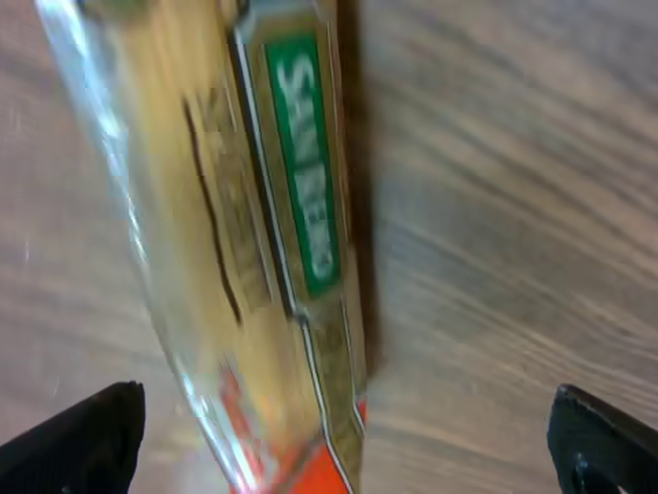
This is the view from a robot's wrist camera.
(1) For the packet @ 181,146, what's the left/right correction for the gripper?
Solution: Left 3.5 cm
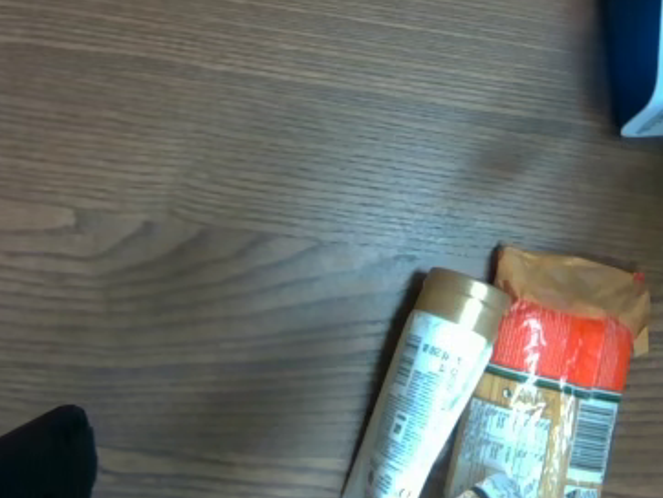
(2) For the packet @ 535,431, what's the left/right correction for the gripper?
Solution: Right 7.3 cm
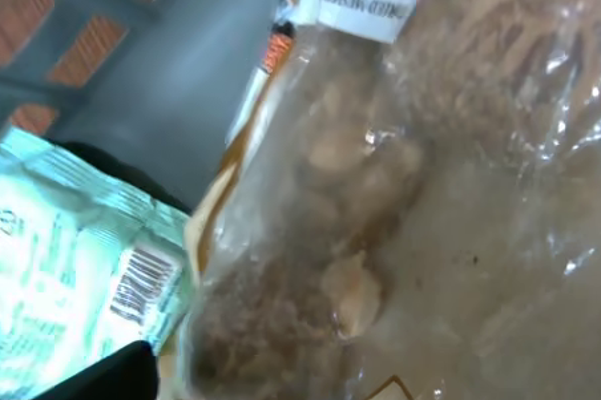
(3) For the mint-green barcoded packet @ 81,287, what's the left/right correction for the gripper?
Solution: Left 9.0 cm
